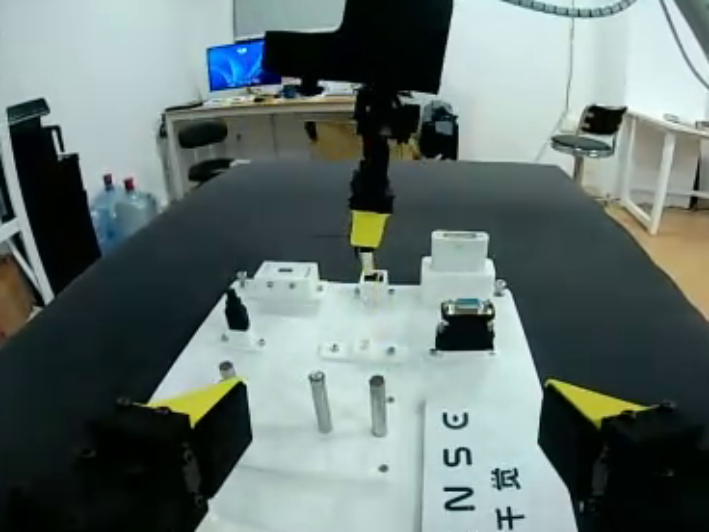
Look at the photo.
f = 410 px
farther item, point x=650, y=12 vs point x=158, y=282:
Point x=650, y=12.
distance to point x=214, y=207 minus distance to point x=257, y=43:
-2.05 m.
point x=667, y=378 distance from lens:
0.22 m.
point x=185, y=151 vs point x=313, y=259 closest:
Point x=313, y=259.
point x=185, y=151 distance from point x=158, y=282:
2.55 m.
